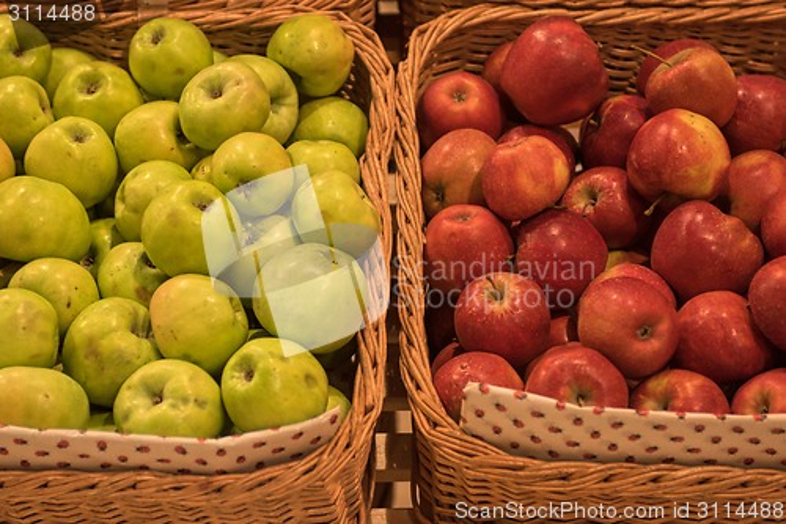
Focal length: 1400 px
| camera-to-spot at (606, 320) distance | 0.935 m |
| distance camera to the red apple at pixel (705, 250) | 0.976 m |
| 3D dist the yellow-green apple at pixel (313, 296) to the red apple at pixel (705, 250) | 0.278 m |
| the yellow-green apple at pixel (313, 296) z distance from camera | 0.915 m |
